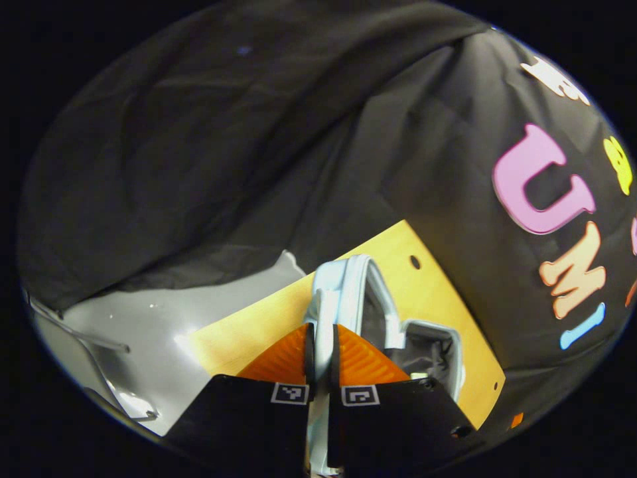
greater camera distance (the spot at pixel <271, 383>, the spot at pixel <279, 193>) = the spot at pixel <279, 193>
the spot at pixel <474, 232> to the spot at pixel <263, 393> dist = 67.9 cm
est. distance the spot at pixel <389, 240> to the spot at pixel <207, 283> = 79.7 cm
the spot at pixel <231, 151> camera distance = 41.0 cm
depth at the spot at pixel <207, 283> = 85.9 cm
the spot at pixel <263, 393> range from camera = 5.6 cm
